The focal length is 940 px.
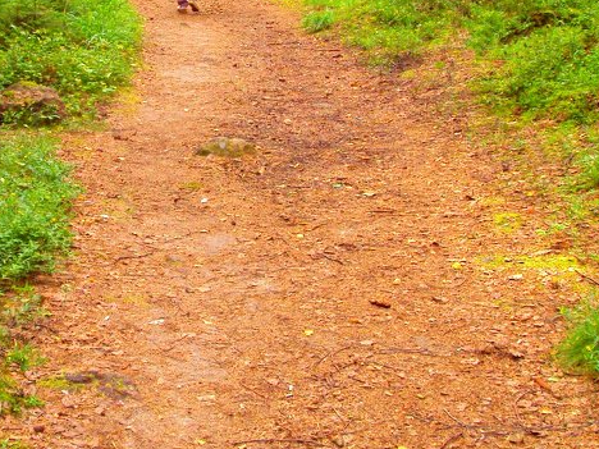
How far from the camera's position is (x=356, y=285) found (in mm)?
6396

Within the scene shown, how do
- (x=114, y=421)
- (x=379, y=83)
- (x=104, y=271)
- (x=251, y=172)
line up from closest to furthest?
1. (x=114, y=421)
2. (x=104, y=271)
3. (x=251, y=172)
4. (x=379, y=83)

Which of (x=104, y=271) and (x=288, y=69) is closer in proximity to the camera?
(x=104, y=271)

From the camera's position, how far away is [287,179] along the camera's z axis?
8.45 m

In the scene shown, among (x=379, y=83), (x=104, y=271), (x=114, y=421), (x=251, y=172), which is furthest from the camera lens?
(x=379, y=83)

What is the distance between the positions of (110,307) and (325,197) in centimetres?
258

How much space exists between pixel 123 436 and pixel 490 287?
266 cm

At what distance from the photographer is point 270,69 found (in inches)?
492

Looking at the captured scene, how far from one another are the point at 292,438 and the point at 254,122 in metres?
5.79

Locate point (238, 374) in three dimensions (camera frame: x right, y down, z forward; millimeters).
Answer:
(-345, 818, 5311)

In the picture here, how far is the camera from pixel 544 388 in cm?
512

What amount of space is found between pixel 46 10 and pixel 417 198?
6943mm

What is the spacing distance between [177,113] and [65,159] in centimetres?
217

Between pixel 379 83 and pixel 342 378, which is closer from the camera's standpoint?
pixel 342 378

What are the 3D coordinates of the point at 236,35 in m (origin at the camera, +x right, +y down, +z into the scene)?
(-1.00, -3.01, 14.70)

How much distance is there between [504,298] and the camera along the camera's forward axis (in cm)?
605

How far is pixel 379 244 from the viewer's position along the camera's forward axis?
7.05 metres

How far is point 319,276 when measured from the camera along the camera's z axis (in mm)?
6524

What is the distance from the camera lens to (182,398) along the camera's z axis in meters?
5.05

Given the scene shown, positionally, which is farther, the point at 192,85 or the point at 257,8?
the point at 257,8

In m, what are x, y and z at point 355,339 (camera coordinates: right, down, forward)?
(0.31, 0.66, 5.69)

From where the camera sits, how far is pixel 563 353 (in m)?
5.32

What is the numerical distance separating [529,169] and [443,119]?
190cm
